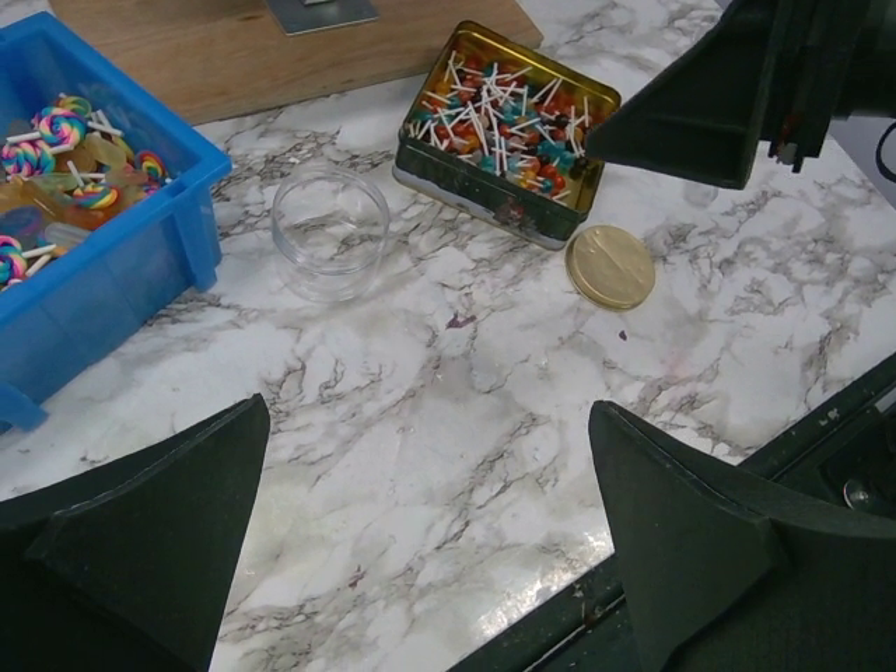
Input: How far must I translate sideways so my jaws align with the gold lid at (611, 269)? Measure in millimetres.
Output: 148 mm to the right.
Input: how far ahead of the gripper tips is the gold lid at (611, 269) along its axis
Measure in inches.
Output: 11.1 in.
